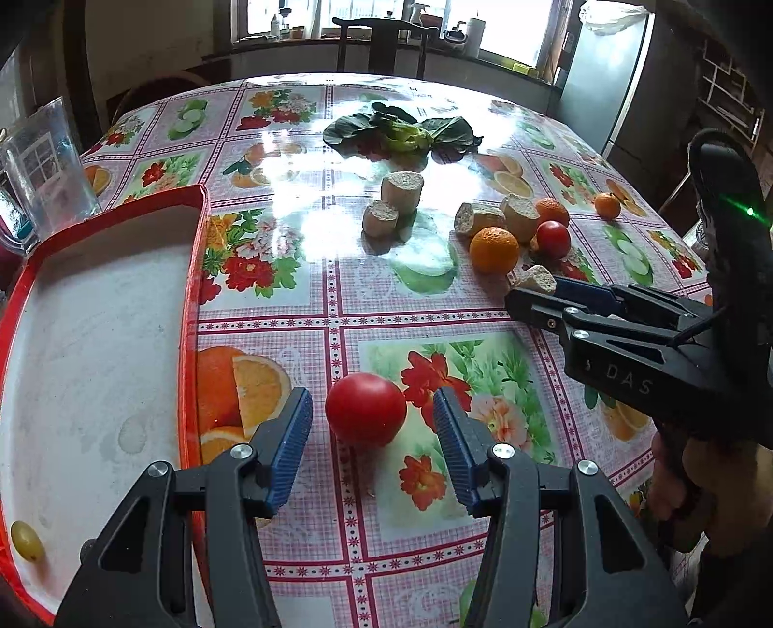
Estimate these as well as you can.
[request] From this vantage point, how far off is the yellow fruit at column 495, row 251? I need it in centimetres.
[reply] Maybe 17.3 cm.
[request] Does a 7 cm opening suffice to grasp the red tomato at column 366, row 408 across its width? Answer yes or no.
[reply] yes
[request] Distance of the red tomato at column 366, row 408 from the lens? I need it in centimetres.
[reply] Looks like 10.7 cm.
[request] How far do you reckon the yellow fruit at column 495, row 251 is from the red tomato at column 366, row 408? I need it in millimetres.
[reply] Roughly 128 mm in a straight line.
